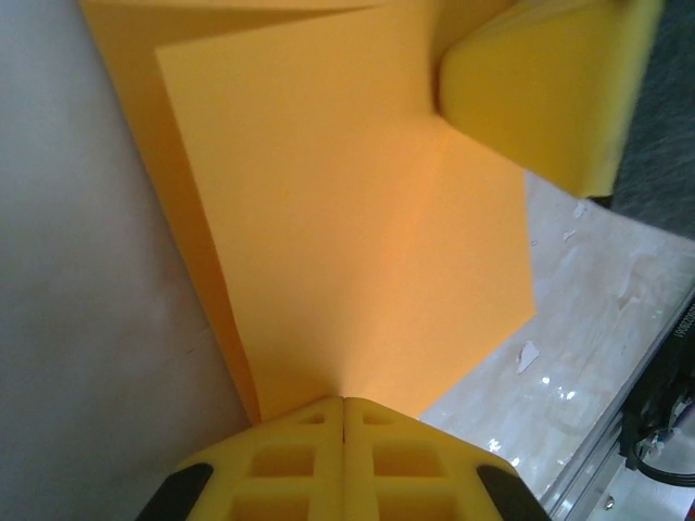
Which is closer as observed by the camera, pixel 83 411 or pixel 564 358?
pixel 83 411

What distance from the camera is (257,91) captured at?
2.59 inches

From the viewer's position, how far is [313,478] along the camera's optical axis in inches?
2.42

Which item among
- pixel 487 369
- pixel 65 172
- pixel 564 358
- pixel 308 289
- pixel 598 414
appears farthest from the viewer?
pixel 598 414

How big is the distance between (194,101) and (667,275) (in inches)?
11.69

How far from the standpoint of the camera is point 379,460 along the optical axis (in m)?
0.073

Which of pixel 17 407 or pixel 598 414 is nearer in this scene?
pixel 17 407

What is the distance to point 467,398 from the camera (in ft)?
0.448

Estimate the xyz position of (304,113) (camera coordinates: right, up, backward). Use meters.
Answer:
(-0.006, 0.025, -0.072)

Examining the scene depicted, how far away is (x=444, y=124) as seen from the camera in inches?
3.76

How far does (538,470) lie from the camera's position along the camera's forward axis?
0.641 ft

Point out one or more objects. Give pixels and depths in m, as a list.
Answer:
- paper (348,240): 0.084 m

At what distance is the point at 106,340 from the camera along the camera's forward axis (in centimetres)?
6.3

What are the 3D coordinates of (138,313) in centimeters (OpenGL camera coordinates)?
(-3.1, -0.8, -6.5)

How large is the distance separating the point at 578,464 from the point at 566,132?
9.08 inches

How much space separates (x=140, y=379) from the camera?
0.068m

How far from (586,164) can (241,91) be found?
0.191 feet

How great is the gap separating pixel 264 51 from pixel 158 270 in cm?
3.7
